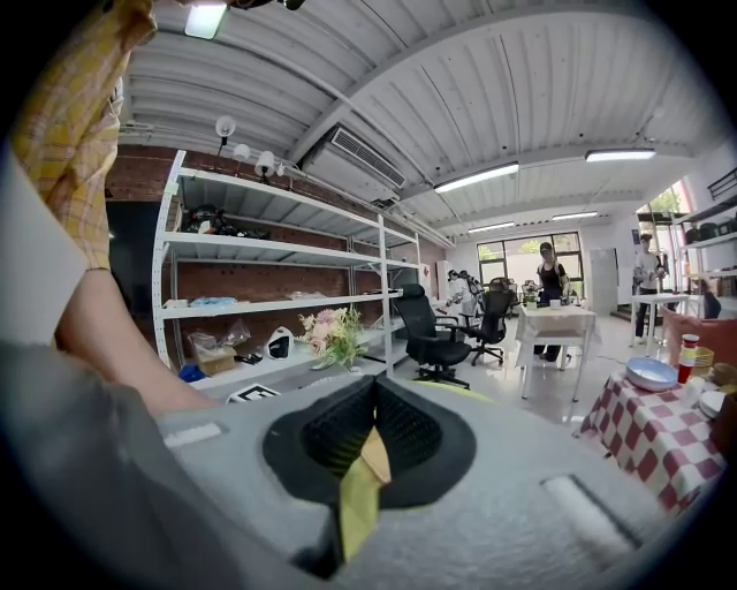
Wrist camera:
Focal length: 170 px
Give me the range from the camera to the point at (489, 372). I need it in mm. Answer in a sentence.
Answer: Along the camera's viewing axis, the point at (489, 372) is 1881 mm out.
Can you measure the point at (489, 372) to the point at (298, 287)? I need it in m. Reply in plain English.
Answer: Straight-line distance, the point at (489, 372) to the point at (298, 287): 2.659 m.
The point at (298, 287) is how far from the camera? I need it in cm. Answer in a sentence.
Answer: In camera coordinates, the point at (298, 287) has a depth of 204.7 cm.
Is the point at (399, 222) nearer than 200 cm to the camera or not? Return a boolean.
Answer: False
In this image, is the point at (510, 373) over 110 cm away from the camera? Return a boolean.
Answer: True
